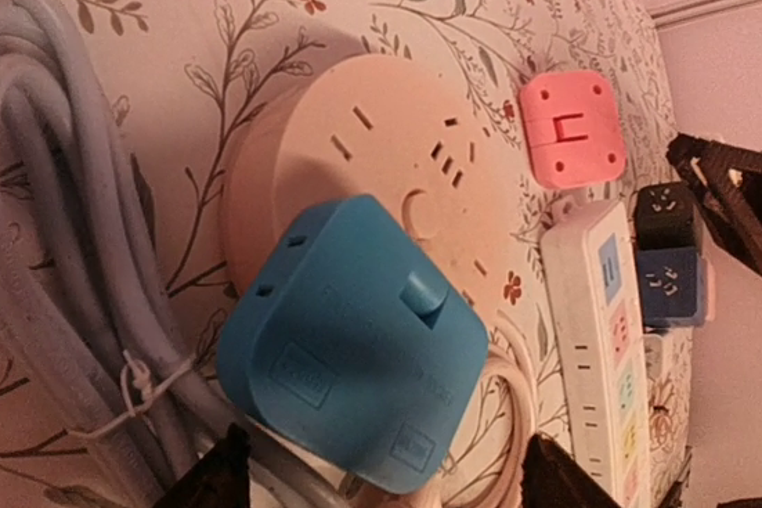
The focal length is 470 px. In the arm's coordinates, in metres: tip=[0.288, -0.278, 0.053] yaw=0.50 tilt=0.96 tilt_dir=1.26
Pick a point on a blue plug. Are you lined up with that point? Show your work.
Blue plug: pixel (353, 349)
Spot straight below the gripper: (374, 460)
Error right in the image ≈ -0.005 m
Error up in the image ≈ 0.026 m
Image right, in the arm's axes = (cos(yaw), sin(yaw)) = (cos(0.50), sin(0.50)) = (0.878, 0.479)
Image up, in the arm's axes = (-sin(yaw), cos(yaw)) = (-0.479, 0.878)
Move = error right × image right + error up × image up = -0.005 × (0.878, 0.479) + 0.026 × (-0.479, 0.878) = (-0.017, 0.020) m
Target = tip + move = (0.288, -0.278) + (-0.017, 0.020) = (0.271, -0.258) m
Length of the move = √((-0.017)² + 0.020²) = 0.026 m
Lined up (within 0.02 m)? 0.026 ≥ 0.02, so no
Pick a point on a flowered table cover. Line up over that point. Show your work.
Flowered table cover: pixel (215, 3)
Spot straight below the gripper: (374, 460)
Error right in the image ≈ -0.025 m
Error up in the image ≈ 0.123 m
Image right, in the arm's axes = (cos(yaw), sin(yaw)) = (cos(0.50), sin(0.50)) = (0.878, 0.479)
Image up, in the arm's axes = (-sin(yaw), cos(yaw)) = (-0.479, 0.878)
Move = error right × image right + error up × image up = -0.025 × (0.878, 0.479) + 0.123 × (-0.479, 0.878) = (-0.081, 0.096) m
Target = tip + move = (0.288, -0.278) + (-0.081, 0.096) = (0.207, -0.182) m
Length of the move = √((-0.081)² + 0.096²) = 0.126 m
Lined up to begin with (within 0.02 m)? 0.126 ≥ 0.02, so no
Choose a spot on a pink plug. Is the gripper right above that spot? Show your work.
Pink plug: pixel (569, 107)
Spot straight below the gripper: (374, 460)
Error right in the image ≈ 0.162 m
Error up in the image ≈ 0.136 m
Image right, in the arm's axes = (cos(yaw), sin(yaw)) = (cos(0.50), sin(0.50)) = (0.878, 0.479)
Image up, in the arm's axes = (-sin(yaw), cos(yaw)) = (-0.479, 0.878)
Move = error right × image right + error up × image up = 0.162 × (0.878, 0.479) + 0.136 × (-0.479, 0.878) = (0.077, 0.197) m
Target = tip + move = (0.288, -0.278) + (0.077, 0.197) = (0.365, -0.081) m
Length of the move = √(0.077² + 0.197²) = 0.212 m
Lined up (within 0.02 m)? 0.212 ≥ 0.02, so no
